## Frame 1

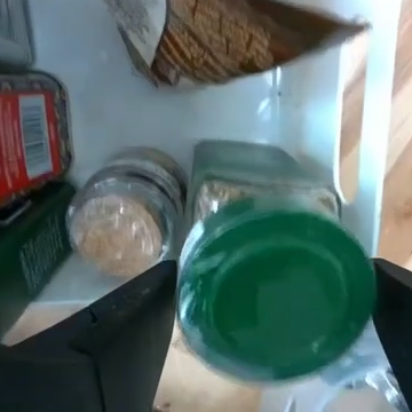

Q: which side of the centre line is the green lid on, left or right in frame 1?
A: Right.
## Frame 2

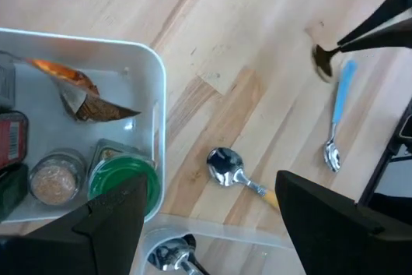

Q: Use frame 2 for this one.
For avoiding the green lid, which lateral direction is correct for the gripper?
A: Right.
